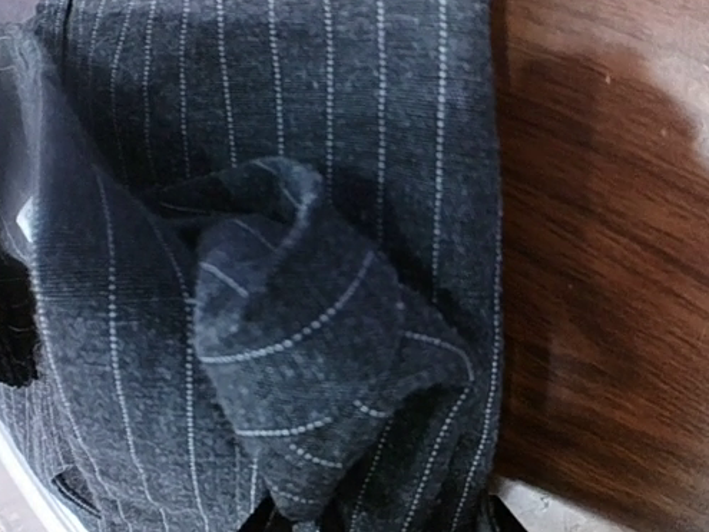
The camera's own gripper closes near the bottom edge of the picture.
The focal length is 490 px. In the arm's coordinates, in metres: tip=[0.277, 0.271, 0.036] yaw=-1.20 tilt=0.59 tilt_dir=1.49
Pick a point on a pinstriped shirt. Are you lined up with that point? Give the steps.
Pinstriped shirt: pixel (224, 182)
Where the gripper would land: (380, 522)
Gap right in the image ~ -0.034 m
Gap up in the image ~ 0.070 m
Image right, in the arm's axes = (cos(yaw), sin(yaw)) = (cos(-1.20), sin(-1.20)) = (0.362, -0.932)
Image up, in the arm's axes = (-sin(yaw), cos(yaw)) = (0.932, 0.362)
Move = gap right * image right + gap up * image up = -0.034 * (0.362, -0.932) + 0.070 * (0.932, 0.362) = (0.053, 0.057) m
Target = tip + move = (0.277, 0.271) + (0.053, 0.057) = (0.330, 0.328) m
Length of the move = sqrt(0.053**2 + 0.057**2) = 0.078 m
Lined up (within 0.02 m)? 0.078 >= 0.02, so no
